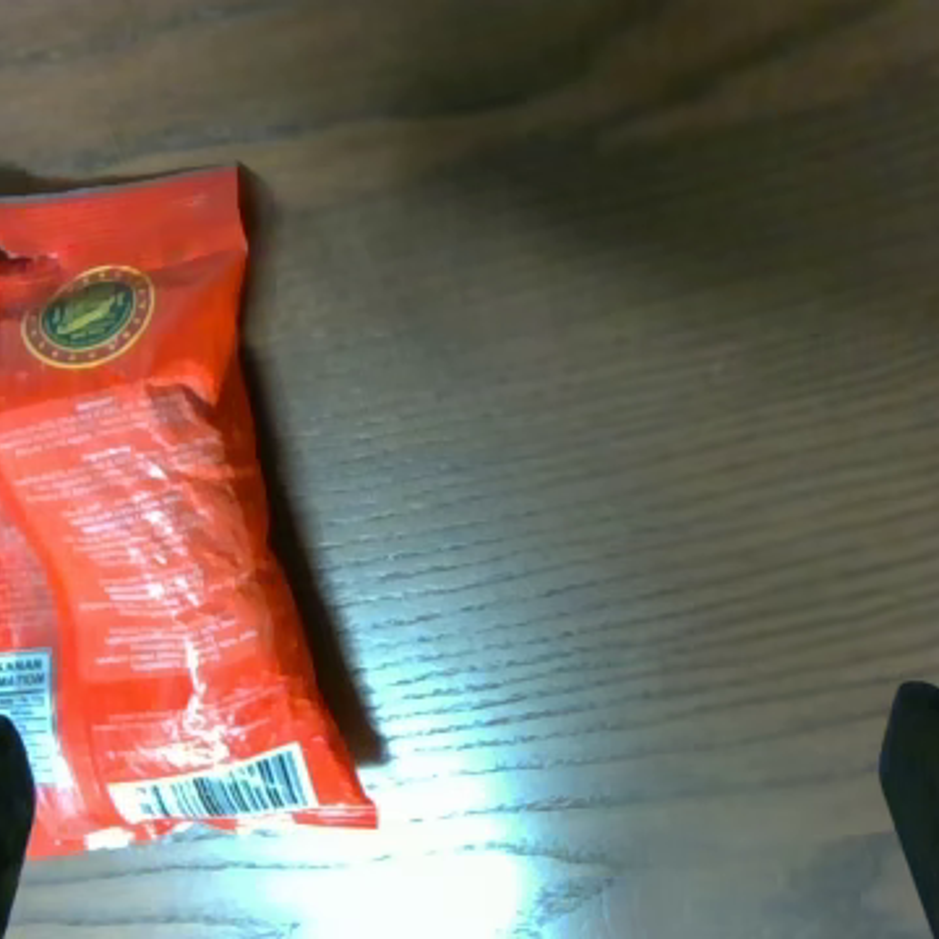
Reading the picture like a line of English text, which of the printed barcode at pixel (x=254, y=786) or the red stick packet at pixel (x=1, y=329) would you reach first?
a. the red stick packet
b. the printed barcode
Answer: a
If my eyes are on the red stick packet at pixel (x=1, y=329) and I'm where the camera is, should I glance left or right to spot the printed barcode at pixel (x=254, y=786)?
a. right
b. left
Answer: a
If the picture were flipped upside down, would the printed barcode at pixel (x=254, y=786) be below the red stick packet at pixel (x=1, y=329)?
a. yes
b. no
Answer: b
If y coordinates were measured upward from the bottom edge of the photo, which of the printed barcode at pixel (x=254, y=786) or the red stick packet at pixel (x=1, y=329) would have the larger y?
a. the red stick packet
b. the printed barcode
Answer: a
